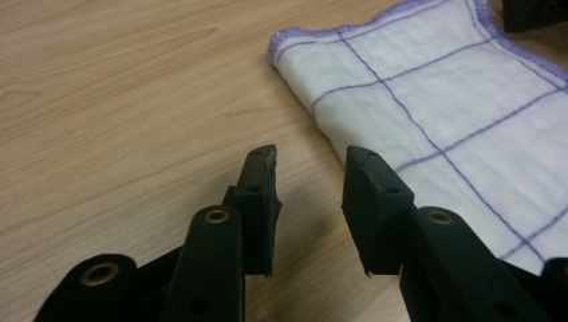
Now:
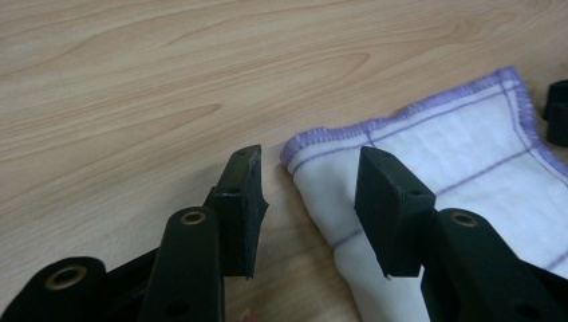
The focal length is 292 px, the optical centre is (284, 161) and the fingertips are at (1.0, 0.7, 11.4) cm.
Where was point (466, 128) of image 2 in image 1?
[428, 26]
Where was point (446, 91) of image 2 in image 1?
[409, 1]
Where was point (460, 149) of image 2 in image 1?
[423, 41]
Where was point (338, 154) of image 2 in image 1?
[312, 45]
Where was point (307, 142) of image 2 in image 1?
[286, 36]
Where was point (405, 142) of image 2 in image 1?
[373, 39]
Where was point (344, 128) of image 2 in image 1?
[319, 30]
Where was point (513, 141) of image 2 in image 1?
[473, 34]
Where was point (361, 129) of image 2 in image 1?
[333, 31]
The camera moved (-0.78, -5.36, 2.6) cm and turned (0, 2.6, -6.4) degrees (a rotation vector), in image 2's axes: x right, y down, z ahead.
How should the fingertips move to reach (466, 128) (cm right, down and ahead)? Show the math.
Same point in image 1: (428, 26)
Lens distortion: small
Corrected for the turn = (428, 26) rotated by (0, -2.6, 6.4) degrees = (426, 45)
Disparity in y = 45 - 128 = -83 px
Pixels from centre = 45 - 161 = -116 px
Depth = (focal length · move down - pixels from centre · move ahead) / disparity = (292 · (-5.36) - (-116) · 2.6) / (-83) = (-1565.12 - (-301.6)) / (-83) = -1263.52 / (-83) = 15.2 cm
Right of the camera ≈ 9.6 cm
Down from the camera ≈ -1.8 cm
Offset = (right, down, depth) - fingertips = (9.6, -1.8, 15.2) - (1.0, 0.7, 11.4) = (8.6, -2.5, 3.8) cm
If I closed now, would that point be between the fingertips? no
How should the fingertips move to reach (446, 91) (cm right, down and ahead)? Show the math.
Same point in image 1: (409, 1)
Lens distortion: small
Corrected for the turn = (409, 1) rotated by (0, -2.6, 6.4) degrees = (410, 18)
Disparity in y = 18 - 91 = -73 px
Pixels from centre = 18 - 161 = -143 px
Depth = (focal length · move down - pixels from centre · move ahead) / disparity = (292 · (-5.36) - (-143) · 2.6) / (-73) = (-1565.12 - (-371.8)) / (-73) = -1193.32 / (-73) = 16.3 cm
Right of the camera = (x - centre x) · depth / focal length = (446 - 284) · 16.3 / 292 = 9.0 cm
Down from the camera = (y - centre y) · depth / focal length = (91 - 161) · 16.3 / 292 = -3.9 cm
Offset = (right, down, depth) - fingertips = (9.0, -3.9, 16.3) - (1.0, 0.7, 11.4) = (8.0, -4.6, 4.9) cm
If I closed now, would that point be between the fingertips? no
